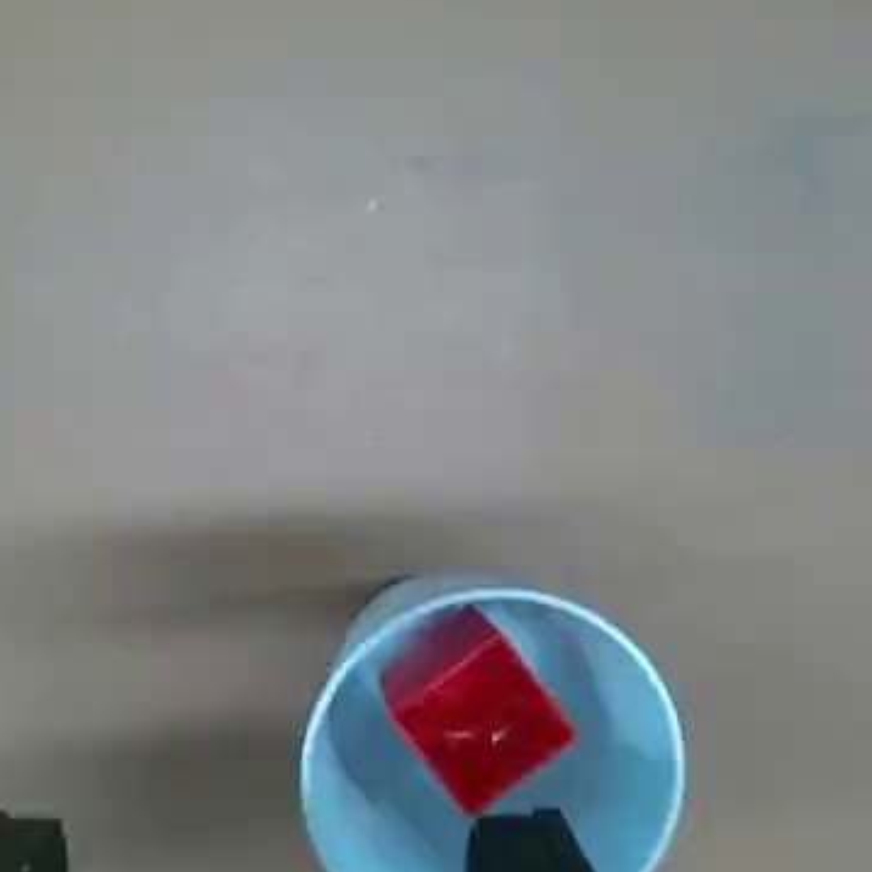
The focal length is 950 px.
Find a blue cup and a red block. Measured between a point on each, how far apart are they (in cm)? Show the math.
Blue cup: pixel (388, 831), depth ~ 22.2 cm
Red block: pixel (468, 707), depth ~ 21.1 cm
Difference in the image plane ~ 3.6 cm
Depth difference = 22.2 - 21.1 = 1.1 cm
Distance = sqrt(difference in the image plane**2 + depth difference**2) = sqrt(3.6**2 + 1.1**2) = 3.8 cm
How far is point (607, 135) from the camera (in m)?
0.250
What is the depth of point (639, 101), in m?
0.249
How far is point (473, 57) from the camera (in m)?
0.247
